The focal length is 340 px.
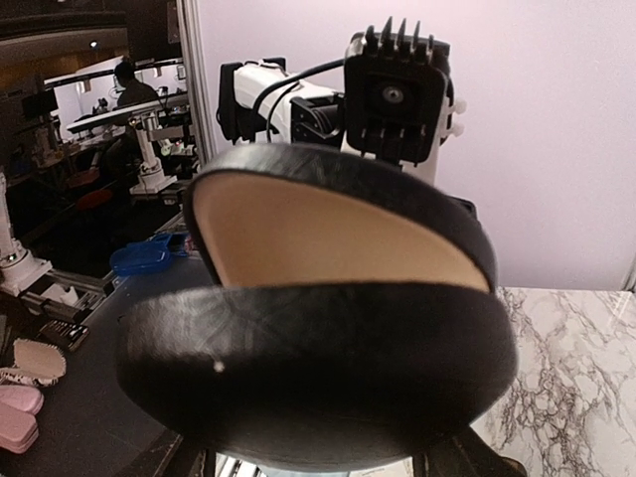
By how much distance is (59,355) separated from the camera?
486 millimetres

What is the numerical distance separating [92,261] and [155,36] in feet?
6.555

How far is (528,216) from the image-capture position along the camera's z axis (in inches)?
23.96

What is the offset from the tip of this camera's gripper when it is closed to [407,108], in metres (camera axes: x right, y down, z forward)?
(0.034, -0.098, 0.021)

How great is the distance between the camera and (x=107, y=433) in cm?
39.0

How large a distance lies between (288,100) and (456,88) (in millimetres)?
386

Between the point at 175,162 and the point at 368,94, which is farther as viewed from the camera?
the point at 175,162

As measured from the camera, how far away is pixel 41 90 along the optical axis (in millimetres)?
2338

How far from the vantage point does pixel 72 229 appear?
8.433 ft

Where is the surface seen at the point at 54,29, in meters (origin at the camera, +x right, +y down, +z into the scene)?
(-2.788, -2.254, 2.530)

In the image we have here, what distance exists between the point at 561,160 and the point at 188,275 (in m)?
0.832

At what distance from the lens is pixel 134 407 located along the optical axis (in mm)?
437

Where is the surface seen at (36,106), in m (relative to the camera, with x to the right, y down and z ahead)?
(-2.410, -1.139, 2.201)

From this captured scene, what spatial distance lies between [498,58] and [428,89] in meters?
0.548

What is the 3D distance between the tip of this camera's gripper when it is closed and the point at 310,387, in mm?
54

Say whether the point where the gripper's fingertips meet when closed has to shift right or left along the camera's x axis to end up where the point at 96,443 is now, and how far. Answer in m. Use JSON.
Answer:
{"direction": "left", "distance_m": 0.315}

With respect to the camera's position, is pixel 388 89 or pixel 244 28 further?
pixel 244 28

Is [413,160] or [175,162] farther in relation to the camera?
[175,162]

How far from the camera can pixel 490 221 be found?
0.639 metres

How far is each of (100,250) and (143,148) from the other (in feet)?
5.007

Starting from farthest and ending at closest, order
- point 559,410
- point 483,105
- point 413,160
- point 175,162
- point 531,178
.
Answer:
point 175,162 → point 531,178 → point 483,105 → point 559,410 → point 413,160

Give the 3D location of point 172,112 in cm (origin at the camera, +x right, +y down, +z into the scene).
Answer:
(-36.3, -32.6, 81.7)

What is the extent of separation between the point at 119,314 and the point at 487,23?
90.2 centimetres

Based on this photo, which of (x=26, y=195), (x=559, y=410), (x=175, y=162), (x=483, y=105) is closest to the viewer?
(x=559, y=410)

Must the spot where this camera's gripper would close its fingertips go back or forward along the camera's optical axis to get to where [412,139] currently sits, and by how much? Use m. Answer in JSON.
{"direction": "forward", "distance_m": 0.032}

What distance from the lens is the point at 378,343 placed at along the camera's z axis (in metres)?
0.049

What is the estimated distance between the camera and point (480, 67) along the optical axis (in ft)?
1.656
